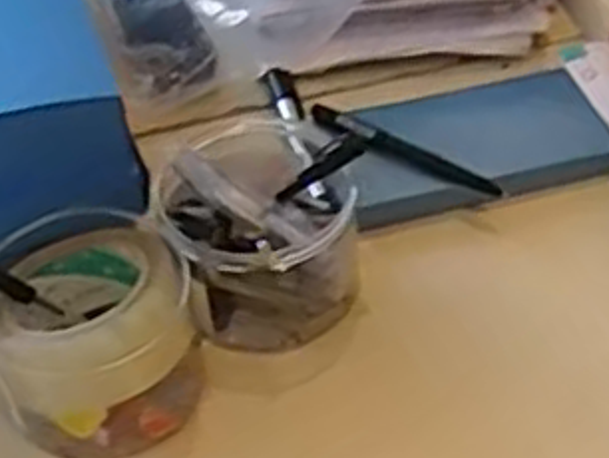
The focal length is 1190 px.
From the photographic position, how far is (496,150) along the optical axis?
0.811 meters

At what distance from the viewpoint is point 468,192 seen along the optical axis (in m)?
0.797

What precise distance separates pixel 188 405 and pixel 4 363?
0.118m

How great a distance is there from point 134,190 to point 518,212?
25.4 centimetres

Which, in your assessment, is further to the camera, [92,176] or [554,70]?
[554,70]

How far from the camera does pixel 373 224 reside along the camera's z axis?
0.787 m

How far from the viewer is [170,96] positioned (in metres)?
0.822

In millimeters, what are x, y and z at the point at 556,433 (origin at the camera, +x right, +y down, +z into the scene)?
(148, 120, 685)

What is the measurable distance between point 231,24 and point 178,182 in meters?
0.214

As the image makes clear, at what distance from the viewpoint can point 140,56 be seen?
0.813 m

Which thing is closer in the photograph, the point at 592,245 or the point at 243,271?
the point at 243,271

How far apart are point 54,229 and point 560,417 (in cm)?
31.8

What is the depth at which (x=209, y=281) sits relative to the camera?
697 millimetres

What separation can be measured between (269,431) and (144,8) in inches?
12.09

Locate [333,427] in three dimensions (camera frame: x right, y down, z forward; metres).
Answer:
(0.017, 0.118, 0.705)

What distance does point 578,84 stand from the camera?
0.847 meters

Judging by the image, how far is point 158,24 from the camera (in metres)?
0.820

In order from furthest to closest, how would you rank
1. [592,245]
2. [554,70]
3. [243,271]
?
[554,70], [592,245], [243,271]

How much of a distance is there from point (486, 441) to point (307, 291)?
14.2 centimetres

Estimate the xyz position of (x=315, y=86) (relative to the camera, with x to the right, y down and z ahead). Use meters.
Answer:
(0.009, -0.107, 0.899)

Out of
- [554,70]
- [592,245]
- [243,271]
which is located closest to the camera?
[243,271]

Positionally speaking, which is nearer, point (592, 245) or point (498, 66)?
point (592, 245)

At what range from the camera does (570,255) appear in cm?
76.5
